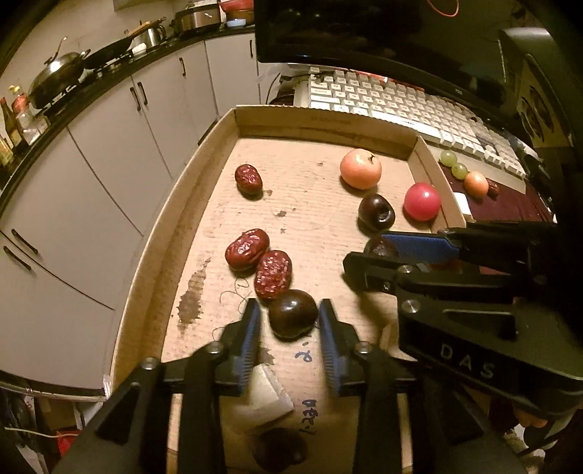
<question>Where in the image can you see the shallow cardboard tray?</question>
<answer>(204, 153)</answer>
<question>Point to an orange fruit, then give the depth in millimetres.</question>
<answer>(360, 168), 162mm</answer>
<question>Give a pixel on a dark plum, and its distance along the optical axis in millimetres.</question>
<answer>(292, 313), 109mm</answer>
<question>Where in the image do you see a red tomato, and how far from the camera (in millimetres)?</question>
<answer>(422, 201), 152mm</answer>
